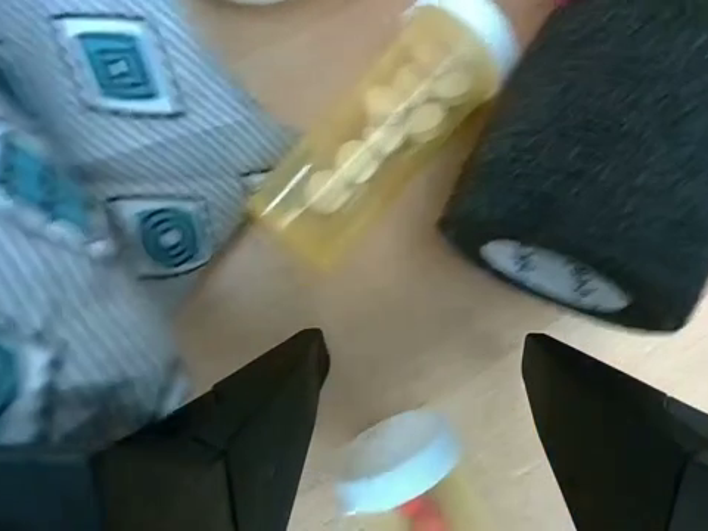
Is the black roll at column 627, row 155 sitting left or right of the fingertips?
right
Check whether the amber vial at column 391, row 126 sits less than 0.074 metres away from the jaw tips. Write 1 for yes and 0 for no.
1
